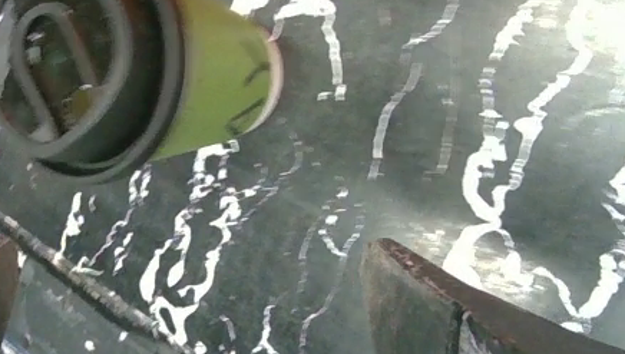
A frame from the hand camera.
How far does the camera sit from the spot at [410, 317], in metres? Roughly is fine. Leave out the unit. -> 0.12
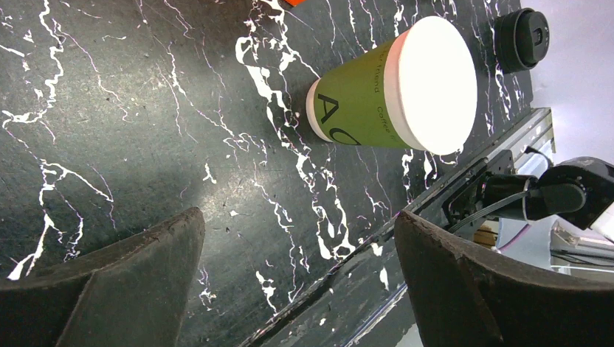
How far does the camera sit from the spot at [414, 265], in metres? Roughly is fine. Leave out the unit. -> 0.12
